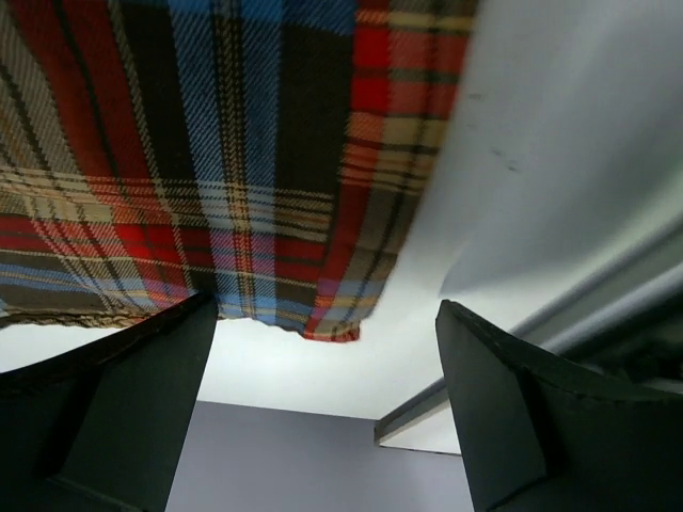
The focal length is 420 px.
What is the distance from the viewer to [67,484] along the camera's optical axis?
0.07m

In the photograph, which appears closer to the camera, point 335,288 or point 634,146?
point 634,146

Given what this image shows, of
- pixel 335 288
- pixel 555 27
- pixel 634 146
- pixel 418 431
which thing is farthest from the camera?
pixel 418 431

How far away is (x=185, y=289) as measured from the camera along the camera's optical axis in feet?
0.50

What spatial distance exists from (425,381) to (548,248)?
0.441ft

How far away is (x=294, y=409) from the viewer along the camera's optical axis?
307 millimetres

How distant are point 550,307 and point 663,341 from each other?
0.164 ft

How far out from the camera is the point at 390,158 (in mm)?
100

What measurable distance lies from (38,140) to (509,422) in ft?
0.40

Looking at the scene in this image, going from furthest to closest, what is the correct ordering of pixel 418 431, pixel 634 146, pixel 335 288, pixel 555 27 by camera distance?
1. pixel 418 431
2. pixel 335 288
3. pixel 634 146
4. pixel 555 27

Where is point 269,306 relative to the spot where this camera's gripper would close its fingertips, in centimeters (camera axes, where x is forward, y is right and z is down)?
(1.0, -2.1, 0.1)

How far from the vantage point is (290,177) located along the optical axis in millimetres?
106

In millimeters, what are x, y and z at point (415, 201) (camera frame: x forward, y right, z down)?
(114, 20, -16)

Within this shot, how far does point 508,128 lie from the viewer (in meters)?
0.09

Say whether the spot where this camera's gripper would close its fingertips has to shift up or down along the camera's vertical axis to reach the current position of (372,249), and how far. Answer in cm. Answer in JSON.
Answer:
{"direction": "up", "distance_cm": 2.0}

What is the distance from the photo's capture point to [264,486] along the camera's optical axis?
323 mm

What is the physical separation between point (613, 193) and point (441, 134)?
0.05 meters

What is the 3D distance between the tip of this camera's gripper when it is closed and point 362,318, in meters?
0.03

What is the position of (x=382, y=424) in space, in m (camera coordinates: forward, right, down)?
(0.349, 0.034, 0.137)

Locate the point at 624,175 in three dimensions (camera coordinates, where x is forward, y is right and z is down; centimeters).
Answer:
(10.4, 7.1, -2.1)

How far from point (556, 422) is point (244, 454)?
31.3cm

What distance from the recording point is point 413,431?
0.31 meters

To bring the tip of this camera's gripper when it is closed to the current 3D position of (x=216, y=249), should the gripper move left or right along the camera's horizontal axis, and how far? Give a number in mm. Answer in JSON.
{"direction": "left", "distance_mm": 34}

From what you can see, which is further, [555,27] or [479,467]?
[479,467]

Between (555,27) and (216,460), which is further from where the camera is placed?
(216,460)

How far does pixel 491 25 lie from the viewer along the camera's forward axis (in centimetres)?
7.6

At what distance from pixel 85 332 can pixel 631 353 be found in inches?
9.95
